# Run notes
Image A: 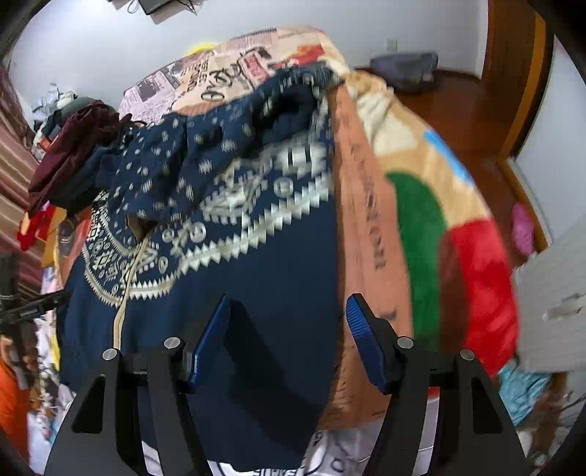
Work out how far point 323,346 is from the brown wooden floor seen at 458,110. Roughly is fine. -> 1587 millimeters
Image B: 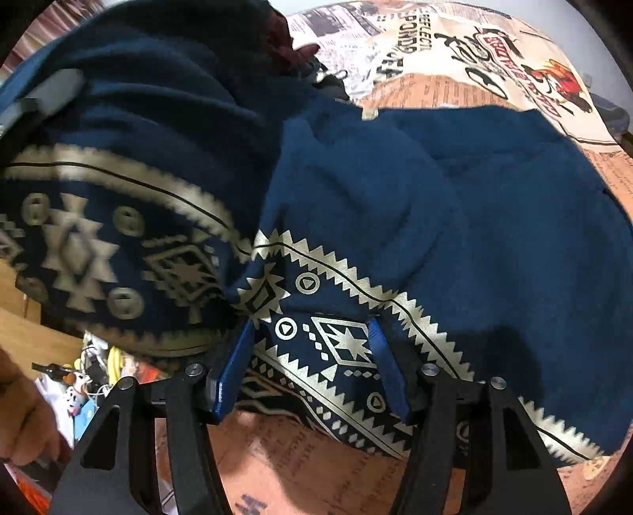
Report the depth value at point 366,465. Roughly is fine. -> 92 millimeters
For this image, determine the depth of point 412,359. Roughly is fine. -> 79 millimeters
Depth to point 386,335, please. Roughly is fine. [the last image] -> 94 millimeters
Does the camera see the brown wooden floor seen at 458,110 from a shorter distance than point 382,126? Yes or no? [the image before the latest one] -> no
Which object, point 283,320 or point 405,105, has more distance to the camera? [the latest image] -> point 405,105
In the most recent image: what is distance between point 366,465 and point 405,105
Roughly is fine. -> 293 millimeters
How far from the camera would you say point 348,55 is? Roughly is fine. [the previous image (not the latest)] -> 1085 millimeters
